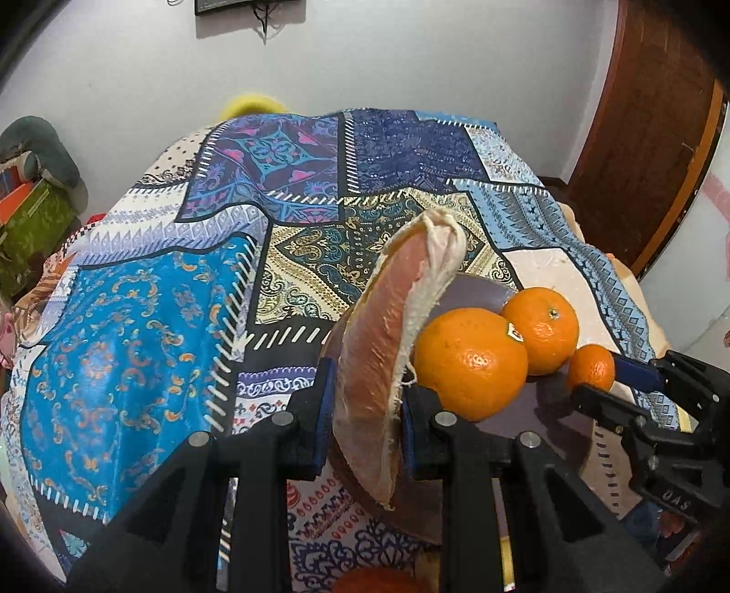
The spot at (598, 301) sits 22.3 cm from the camera.
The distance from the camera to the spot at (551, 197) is 35.5 cm.
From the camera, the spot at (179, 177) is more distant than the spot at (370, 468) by 17.9 cm.
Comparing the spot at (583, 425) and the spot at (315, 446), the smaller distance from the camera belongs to the spot at (315, 446).
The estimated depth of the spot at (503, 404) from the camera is 13.1 cm.
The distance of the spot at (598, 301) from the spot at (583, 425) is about 15.6 cm.
